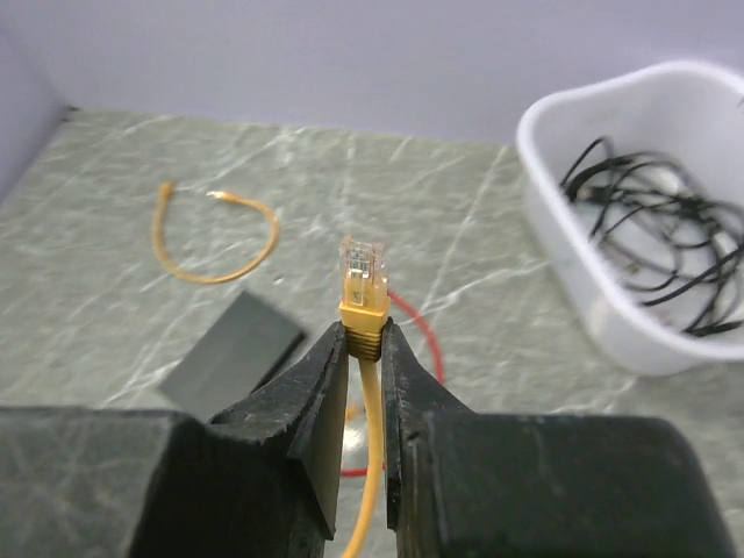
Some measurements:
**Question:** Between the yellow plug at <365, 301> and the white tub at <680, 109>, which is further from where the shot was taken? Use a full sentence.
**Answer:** As for the white tub at <680, 109> and the yellow plug at <365, 301>, the farther away is the white tub.

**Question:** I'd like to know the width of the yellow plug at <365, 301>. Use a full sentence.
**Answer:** The width of the yellow plug at <365, 301> is 1.4 centimeters.

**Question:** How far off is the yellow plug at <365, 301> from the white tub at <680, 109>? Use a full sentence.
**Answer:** In the real scene, the white tub at <680, 109> and the yellow plug at <365, 301> are separated by 61.8 centimeters, point to point.

